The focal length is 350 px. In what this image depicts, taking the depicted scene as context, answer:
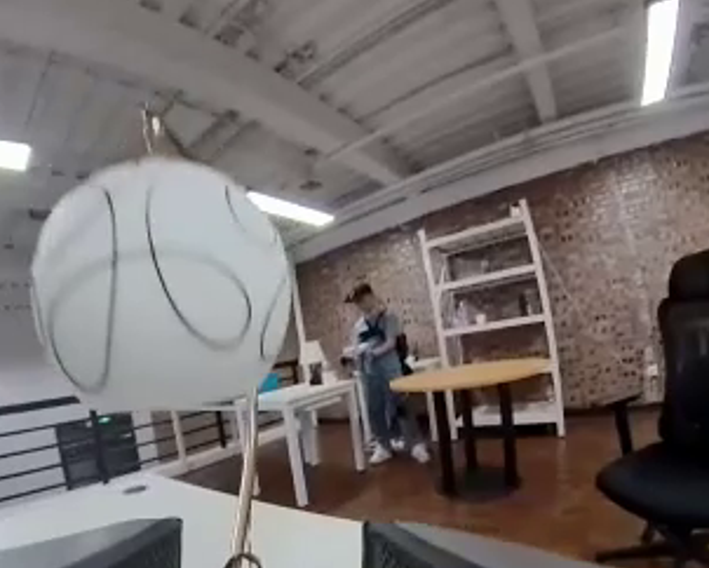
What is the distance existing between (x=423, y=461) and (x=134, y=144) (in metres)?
3.662

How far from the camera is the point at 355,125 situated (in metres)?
3.294

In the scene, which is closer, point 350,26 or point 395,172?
point 350,26

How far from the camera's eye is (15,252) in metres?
3.382

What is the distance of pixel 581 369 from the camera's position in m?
3.404

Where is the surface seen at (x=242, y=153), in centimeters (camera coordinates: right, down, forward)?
(-103.1, -128.9, 330.4)

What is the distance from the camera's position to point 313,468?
296.3 cm

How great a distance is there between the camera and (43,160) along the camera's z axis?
2.322 meters

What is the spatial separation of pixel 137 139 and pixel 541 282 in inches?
144.22

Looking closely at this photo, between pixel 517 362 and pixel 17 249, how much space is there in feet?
18.481

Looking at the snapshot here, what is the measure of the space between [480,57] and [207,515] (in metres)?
3.369

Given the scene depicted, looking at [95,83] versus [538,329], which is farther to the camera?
[538,329]

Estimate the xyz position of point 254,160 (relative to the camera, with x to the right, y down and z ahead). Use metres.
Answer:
(-0.964, -1.270, 3.482)

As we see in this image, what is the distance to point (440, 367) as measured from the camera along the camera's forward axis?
145.37 inches

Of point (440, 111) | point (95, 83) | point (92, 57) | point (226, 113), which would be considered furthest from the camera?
point (440, 111)

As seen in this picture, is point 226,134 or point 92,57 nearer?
point 92,57

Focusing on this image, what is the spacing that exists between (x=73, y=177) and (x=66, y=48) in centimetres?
189.5

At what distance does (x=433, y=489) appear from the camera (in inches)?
86.88

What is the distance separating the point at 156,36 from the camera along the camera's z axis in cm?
158.2

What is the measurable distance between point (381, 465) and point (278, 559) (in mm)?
2735

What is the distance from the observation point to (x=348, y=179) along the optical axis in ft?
14.180

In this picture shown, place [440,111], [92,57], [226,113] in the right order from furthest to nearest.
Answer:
[440,111] → [226,113] → [92,57]

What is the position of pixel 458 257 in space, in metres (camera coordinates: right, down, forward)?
(1.190, -0.318, 4.140)
